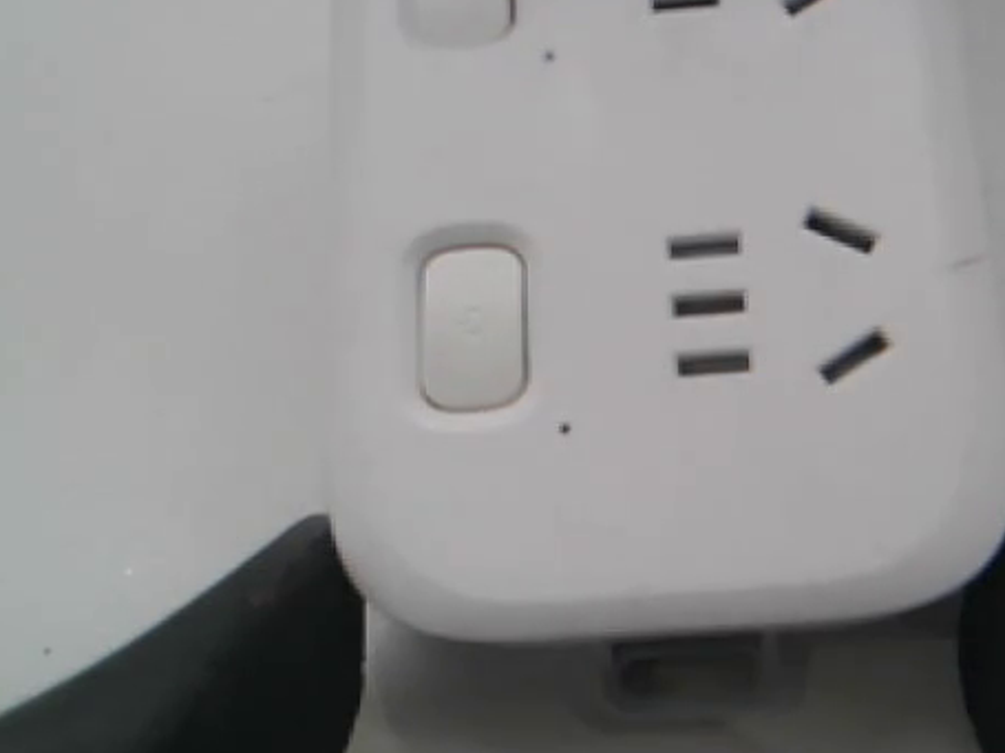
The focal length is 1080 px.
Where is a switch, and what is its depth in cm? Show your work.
Pixel: (471, 285)
Endpoints: (473, 248), (473, 409)
Span in pixels = 409 - 248 = 161 px
Real span ~ 1.6 cm
Depth = focal length * real span / span in pixels = 1080 * 1.6 / 161 = 10.7 cm
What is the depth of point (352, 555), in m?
0.099
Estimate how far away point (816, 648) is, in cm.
12.9
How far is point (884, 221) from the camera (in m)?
0.102
